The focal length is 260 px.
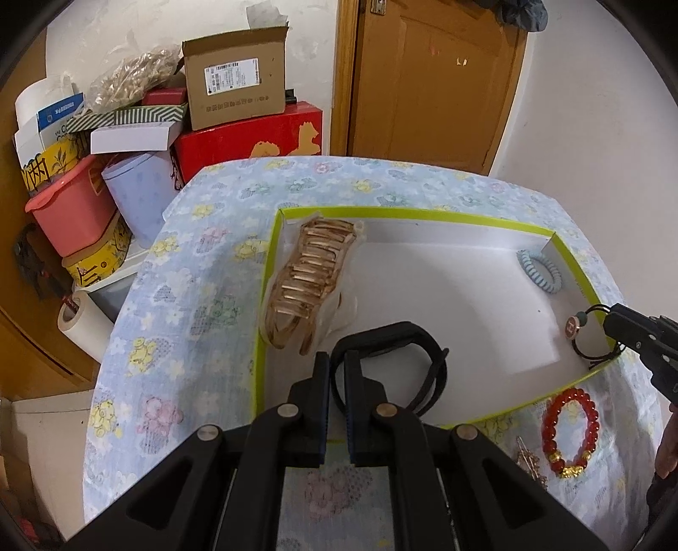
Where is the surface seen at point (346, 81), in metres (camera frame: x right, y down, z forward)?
(0.035, -0.664, 0.626)

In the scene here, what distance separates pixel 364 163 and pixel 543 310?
26.5 centimetres

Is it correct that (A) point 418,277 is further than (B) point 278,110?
No

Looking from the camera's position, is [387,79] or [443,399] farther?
[387,79]

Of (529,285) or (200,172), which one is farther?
(200,172)

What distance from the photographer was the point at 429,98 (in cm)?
72.6

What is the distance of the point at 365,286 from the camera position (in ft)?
0.58

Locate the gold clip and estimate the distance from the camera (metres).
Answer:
[311,282], 0.121 metres

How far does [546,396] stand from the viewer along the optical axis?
0.414ft

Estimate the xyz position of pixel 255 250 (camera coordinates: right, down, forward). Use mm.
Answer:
(-63, -32, 197)

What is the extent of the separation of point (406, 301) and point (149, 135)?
0.58m

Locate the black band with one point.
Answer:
[407, 365]

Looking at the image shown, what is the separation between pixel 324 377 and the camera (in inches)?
3.88

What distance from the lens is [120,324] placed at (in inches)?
5.74

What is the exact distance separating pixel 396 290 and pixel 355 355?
0.251 ft

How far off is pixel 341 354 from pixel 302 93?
2.732 ft

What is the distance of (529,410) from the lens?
0.406 feet

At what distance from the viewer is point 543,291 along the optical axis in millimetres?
186

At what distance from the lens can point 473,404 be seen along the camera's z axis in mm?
128

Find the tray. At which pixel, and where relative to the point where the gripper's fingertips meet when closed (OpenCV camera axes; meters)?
(259, 374), offset (-0.034, 0.003, -0.022)
